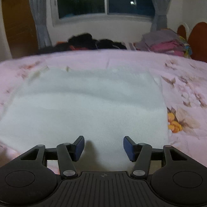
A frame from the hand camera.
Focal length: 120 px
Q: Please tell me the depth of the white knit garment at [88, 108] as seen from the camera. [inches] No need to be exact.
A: Depth: 9 in.
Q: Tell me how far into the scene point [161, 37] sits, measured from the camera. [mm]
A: I'd estimate 1167 mm.
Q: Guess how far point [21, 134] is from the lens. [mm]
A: It's roughly 180 mm from the lens.
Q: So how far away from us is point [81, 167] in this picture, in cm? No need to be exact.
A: It's 13 cm away.
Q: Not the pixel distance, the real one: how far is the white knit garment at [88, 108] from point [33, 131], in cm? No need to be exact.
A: It comes to 11 cm.
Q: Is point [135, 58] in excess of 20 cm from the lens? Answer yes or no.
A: Yes
